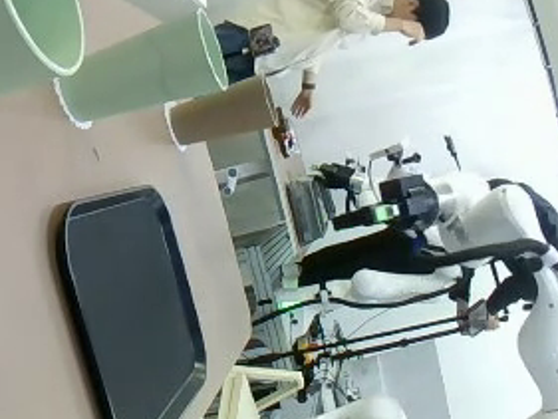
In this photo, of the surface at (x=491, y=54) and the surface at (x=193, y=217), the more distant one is the surface at (x=491, y=54).
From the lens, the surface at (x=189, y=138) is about 114.4 centimetres away.
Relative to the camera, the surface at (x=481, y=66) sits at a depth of 424.7 centimetres.
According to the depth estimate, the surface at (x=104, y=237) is 77.1 centimetres from the camera.
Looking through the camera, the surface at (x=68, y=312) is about 62.3 centimetres away.
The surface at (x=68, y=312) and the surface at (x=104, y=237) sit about 16.0 centimetres from each other.
